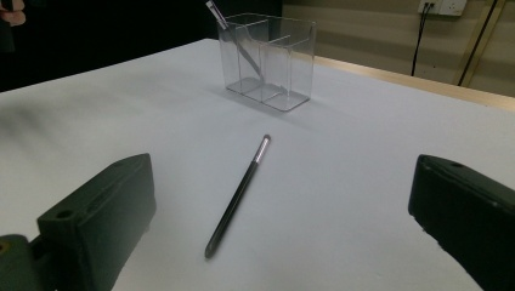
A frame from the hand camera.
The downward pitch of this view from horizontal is 36 degrees.
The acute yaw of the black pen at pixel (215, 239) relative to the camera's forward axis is 32 degrees.
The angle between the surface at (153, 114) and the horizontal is 0 degrees.
